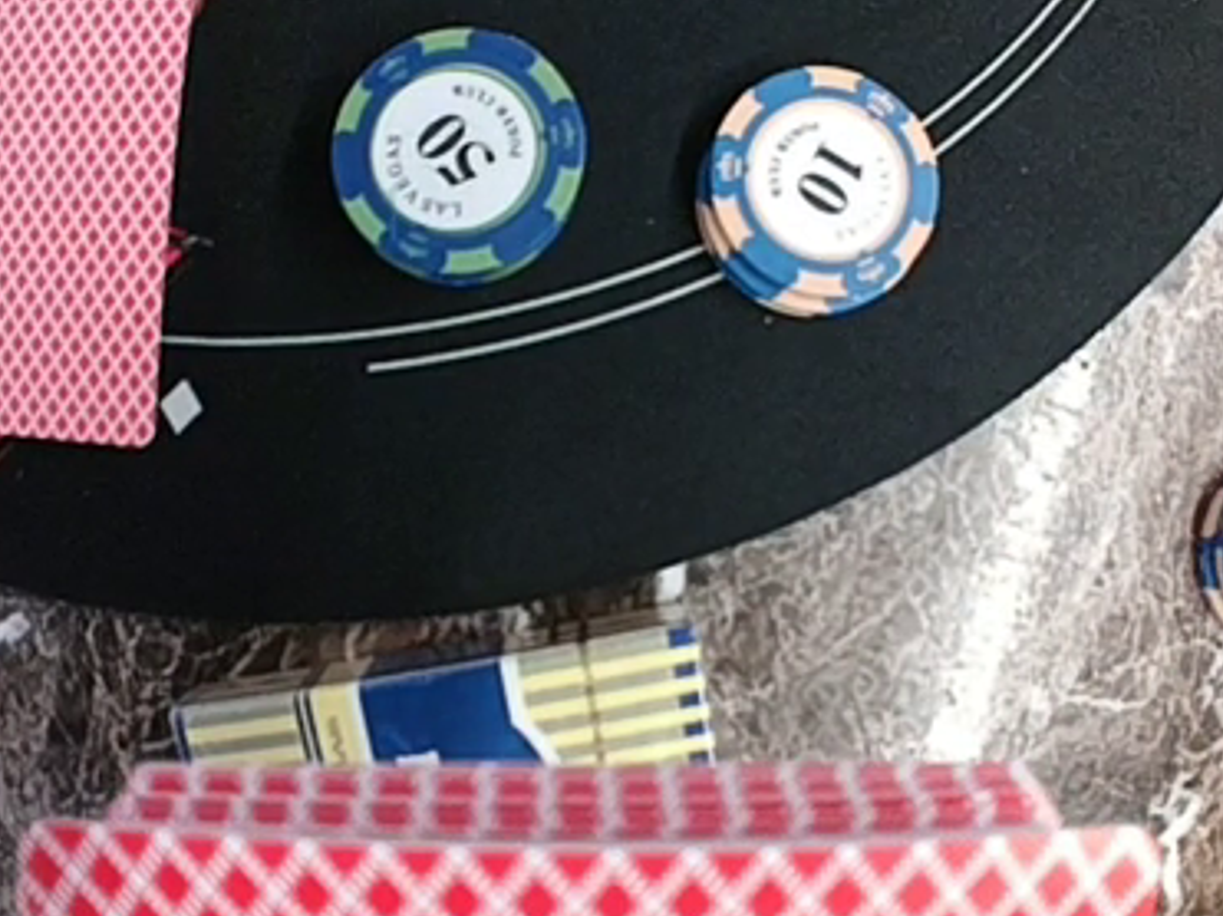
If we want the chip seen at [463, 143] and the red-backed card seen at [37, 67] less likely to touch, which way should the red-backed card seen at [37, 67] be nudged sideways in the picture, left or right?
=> Left
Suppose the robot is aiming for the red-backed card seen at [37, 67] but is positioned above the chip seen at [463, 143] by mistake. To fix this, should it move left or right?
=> Left
